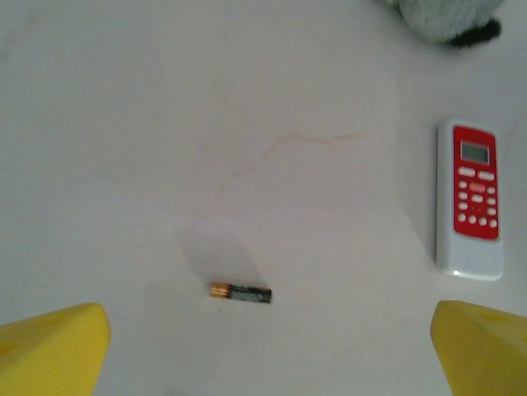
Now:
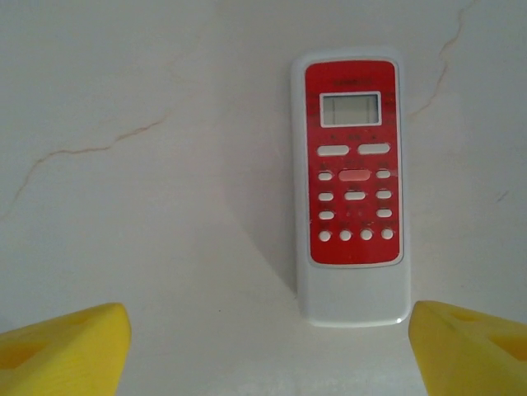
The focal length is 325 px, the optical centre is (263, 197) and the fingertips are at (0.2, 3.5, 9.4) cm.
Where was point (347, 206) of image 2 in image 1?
[473, 204]
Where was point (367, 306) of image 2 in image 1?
[481, 265]
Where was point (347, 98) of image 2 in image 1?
[473, 146]
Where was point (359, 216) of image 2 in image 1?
[479, 211]
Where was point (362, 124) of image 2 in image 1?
[480, 161]
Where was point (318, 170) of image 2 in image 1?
[459, 180]
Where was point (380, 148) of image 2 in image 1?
[489, 176]
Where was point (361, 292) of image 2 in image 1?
[479, 255]
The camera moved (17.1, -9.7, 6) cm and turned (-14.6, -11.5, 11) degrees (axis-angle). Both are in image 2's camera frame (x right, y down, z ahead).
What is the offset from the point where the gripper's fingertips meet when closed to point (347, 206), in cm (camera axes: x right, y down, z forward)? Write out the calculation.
Match in image 1: (473, 204)
Lens distortion: small
Without the rotation = (473, 204) rotated by (14.6, 11.5, -11) degrees = (583, 56)
Shift in x = 583 - 347 = 236 px
Pixels from centre = 583 - 263 = 320 px
Depth = (focal length * move right - pixels from centre * move ahead) / shift = (325 * 17.1 - 320 * 6) / 236 = (5557.5 - 1920) / 236 = 3637.5 / 236 = 15.4 cm
Right of the camera = (x - centre x) * depth / focal length = (347 - 263) * 15.4 / 325 = 4.0 cm
Down from the camera = (y - centre y) * depth / focal length = (206 - 197) * 15.4 / 325 = 0.4 cm
Offset = (right, down, depth) - fingertips = (4.0, 0.4, 15.4) - (0.2, 3.5, 9.4) = (3.8, -3.1, 6.0) cm
Between the fingers? no
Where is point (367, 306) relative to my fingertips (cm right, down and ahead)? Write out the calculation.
Match in image 1: (481, 265)
Lens distortion: small
Without the rotation = (481, 265) rotated by (14.6, 11.5, -11) degrees = (593, 129)
Shift in x = 593 - 367 = 226 px
Pixels from centre = 593 - 263 = 330 px
Depth = (focal length * move right - pixels from centre * move ahead) / shift = (325 * 17.1 - 330 * 6) / 226 = (5557.5 - 1980) / 226 = 3577.5 / 226 = 15.8 cm
Right of the camera = (x - centre x) * depth / focal length = (367 - 263) * 15.8 / 325 = 5.1 cm
Down from the camera = (y - centre y) * depth / focal length = (306 - 197) * 15.8 / 325 = 5.3 cm
Offset = (right, down, depth) - fingertips = (5.1, 5.3, 15.8) - (0.2, 3.5, 9.4) = (4.9, 1.8, 6.4) cm
Between the fingers? no
